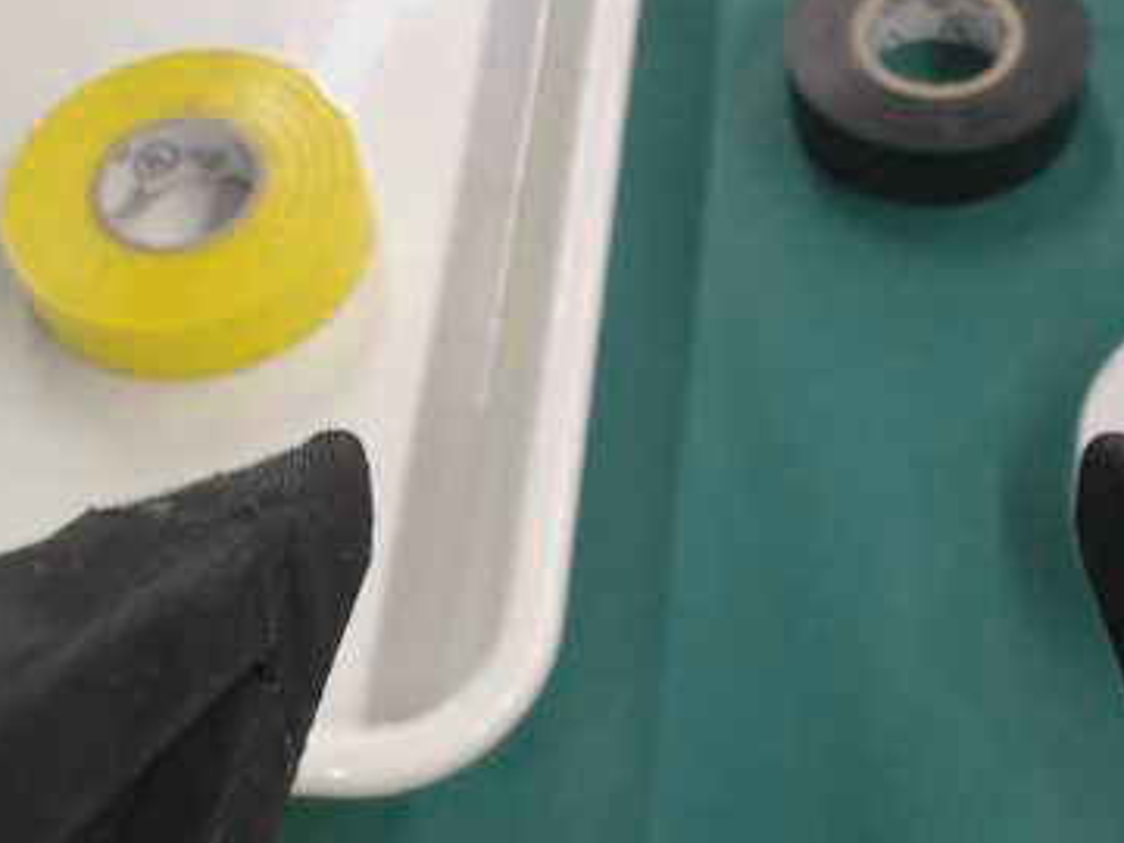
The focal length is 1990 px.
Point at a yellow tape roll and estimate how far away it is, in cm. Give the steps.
Position in the image: (182, 207)
Edge pixels: (18, 271), (358, 158)
Span in the image = √((358 - 18)² + (271 - 158)²) = 358 px
Real span ≈ 7.3 cm
Depth = focal length × real span / span in the image = 1990 × 7.3 / 358 = 40.6 cm
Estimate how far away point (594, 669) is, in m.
0.376
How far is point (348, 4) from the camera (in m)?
0.472
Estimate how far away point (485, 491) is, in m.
0.396
